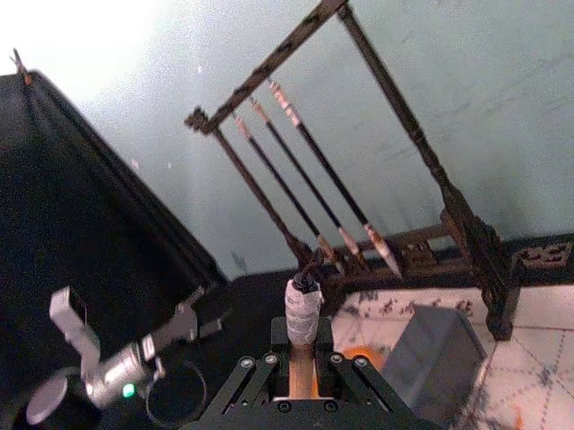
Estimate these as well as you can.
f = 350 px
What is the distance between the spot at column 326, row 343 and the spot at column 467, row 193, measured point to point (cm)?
~37.8 centimeters
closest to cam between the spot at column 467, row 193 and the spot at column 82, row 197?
The spot at column 467, row 193
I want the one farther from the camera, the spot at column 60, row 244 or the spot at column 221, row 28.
The spot at column 60, row 244
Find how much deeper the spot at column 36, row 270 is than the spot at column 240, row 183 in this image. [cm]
~17.1 centimeters
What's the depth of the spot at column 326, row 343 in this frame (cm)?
~14.5 centimeters
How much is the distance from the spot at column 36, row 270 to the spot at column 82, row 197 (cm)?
~22.8 centimeters
